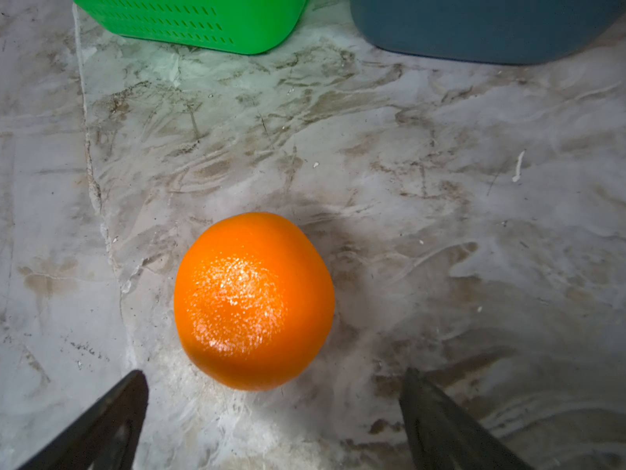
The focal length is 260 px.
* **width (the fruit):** 71 mm
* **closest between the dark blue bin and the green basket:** the dark blue bin
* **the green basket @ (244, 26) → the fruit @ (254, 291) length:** 164 mm
